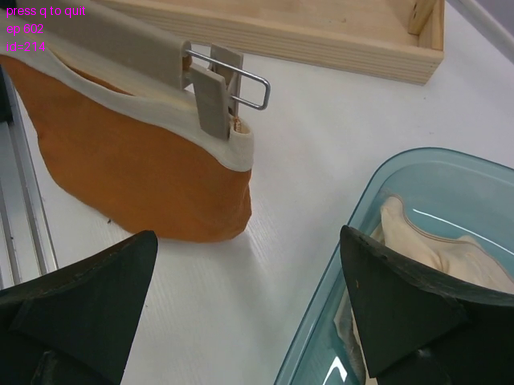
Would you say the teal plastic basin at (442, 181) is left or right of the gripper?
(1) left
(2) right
(2)

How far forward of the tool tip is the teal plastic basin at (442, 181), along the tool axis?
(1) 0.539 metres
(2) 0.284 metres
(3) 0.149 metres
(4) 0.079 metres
(3)

